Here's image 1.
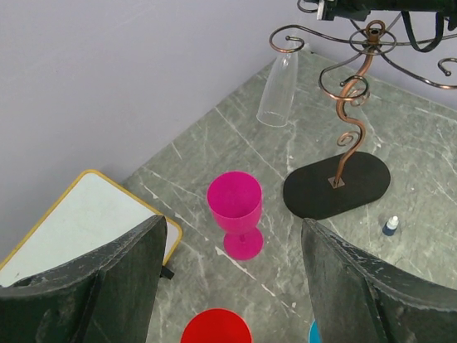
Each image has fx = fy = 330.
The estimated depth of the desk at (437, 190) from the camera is 0.621 meters.
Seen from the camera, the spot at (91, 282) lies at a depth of 0.083 meters.
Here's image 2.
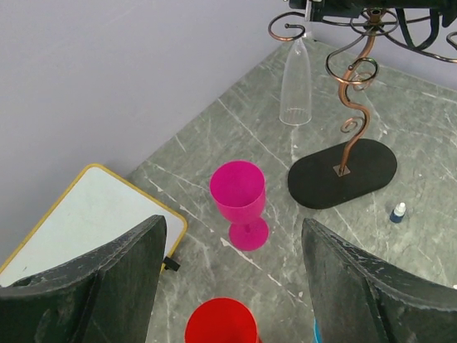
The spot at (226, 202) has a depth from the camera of 0.529 meters.
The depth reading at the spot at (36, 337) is 0.061 meters.
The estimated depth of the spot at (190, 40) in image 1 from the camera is 0.682 meters.
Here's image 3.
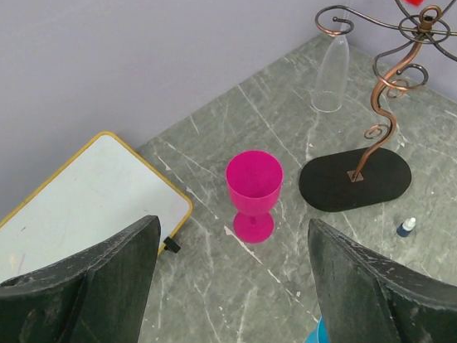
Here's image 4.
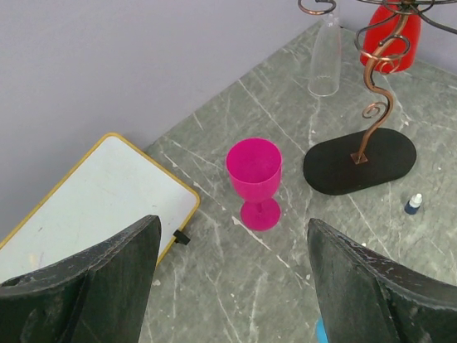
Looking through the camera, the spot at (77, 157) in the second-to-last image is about 0.537 meters away.
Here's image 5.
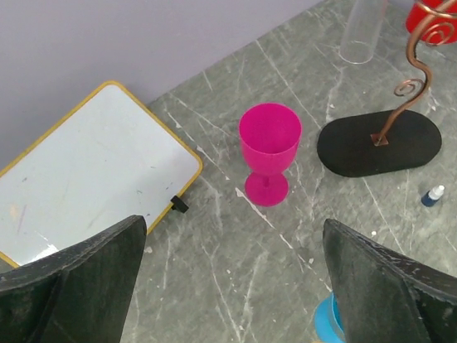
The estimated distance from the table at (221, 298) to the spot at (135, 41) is 0.452 meters.
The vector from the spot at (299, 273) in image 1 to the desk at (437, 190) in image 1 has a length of 0.325 meters.
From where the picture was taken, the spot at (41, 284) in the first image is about 0.074 meters away.
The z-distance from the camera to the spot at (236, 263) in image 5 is 0.502 meters.
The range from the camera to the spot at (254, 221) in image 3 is 0.588 meters.
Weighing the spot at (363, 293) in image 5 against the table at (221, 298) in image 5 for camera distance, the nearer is the spot at (363, 293) in image 5.
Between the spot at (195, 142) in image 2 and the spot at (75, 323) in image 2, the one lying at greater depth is the spot at (195, 142) in image 2.
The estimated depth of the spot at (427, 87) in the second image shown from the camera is 0.750 meters.
